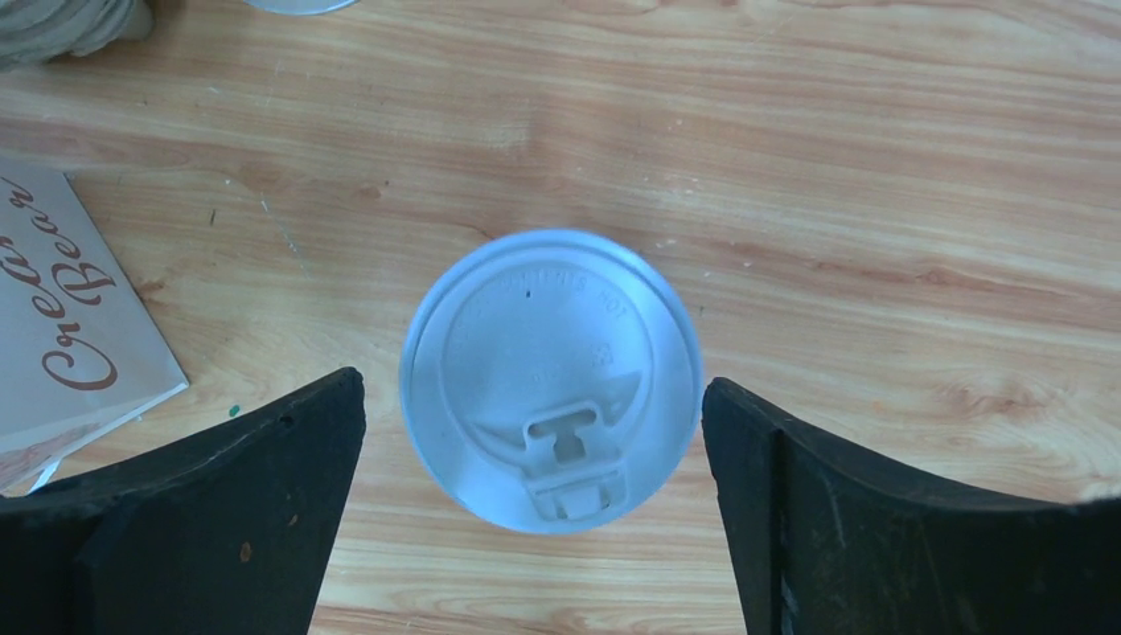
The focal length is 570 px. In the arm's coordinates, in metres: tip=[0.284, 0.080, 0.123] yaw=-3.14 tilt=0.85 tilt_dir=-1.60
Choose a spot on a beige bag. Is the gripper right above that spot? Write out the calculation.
Beige bag: at (87, 360)
Going straight down, the gripper lands at: (532, 382)
Error right in the picture ≈ -0.164 m
Error up in the picture ≈ 0.001 m
Picture right, in the arm's axes = (cos(yaw), sin(yaw)) = (cos(-3.14), sin(-3.14)) = (-1.000, -0.002)
Picture up, in the arm's axes = (-sin(yaw), cos(yaw)) = (0.002, -1.000)
Move = error right × picture right + error up × picture up = -0.164 × (-1.000, -0.002) + 0.001 × (0.002, -1.000) = (0.164, -0.001) m
New position = tip + move = (0.284, 0.080) + (0.164, -0.001) = (0.448, 0.079) m
Length of the move = √(0.164² + (-0.001)²) = 0.164 m
Lined up (within 0.02 m)? 0.164 ≥ 0.02, so no
